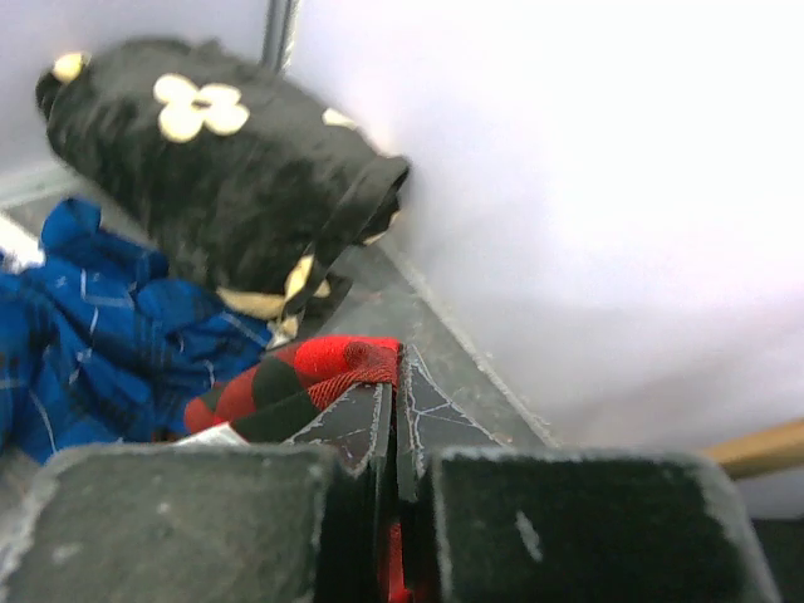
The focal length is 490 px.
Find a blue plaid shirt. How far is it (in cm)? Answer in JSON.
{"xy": [109, 342], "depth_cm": 47.8}
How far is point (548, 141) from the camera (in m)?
0.504
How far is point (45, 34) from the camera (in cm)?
55.2
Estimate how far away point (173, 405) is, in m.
0.516
